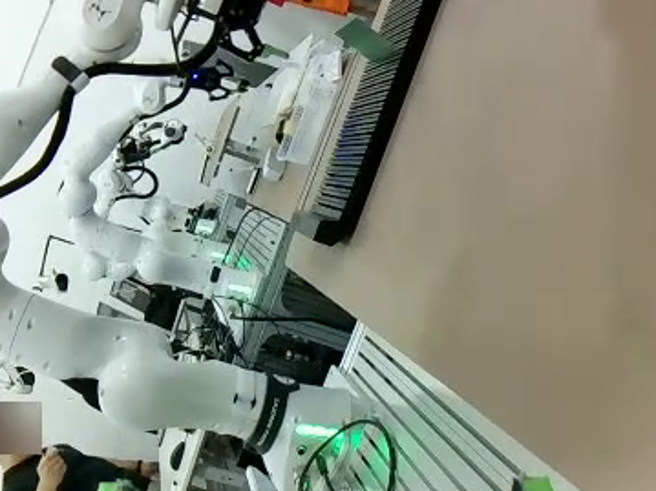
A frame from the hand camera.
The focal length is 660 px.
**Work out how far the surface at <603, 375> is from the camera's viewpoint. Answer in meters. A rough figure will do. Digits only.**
0.35

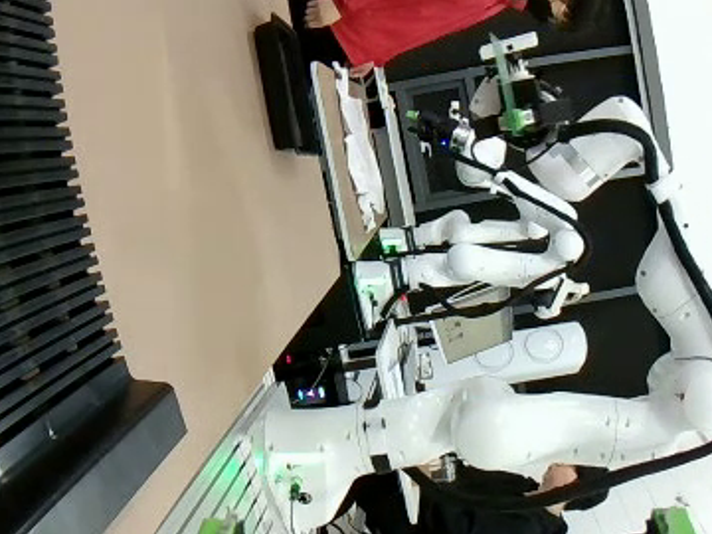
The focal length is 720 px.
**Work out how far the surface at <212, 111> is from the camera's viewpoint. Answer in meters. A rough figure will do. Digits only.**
0.67

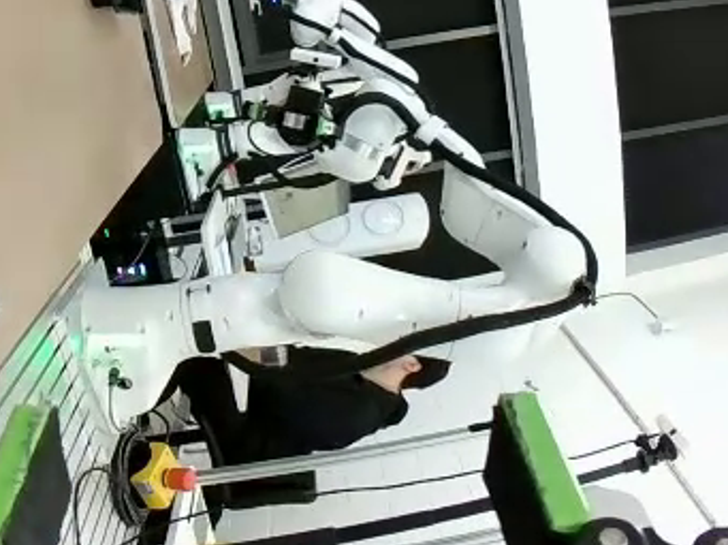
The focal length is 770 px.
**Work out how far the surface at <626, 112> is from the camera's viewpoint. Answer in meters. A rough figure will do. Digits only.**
5.19

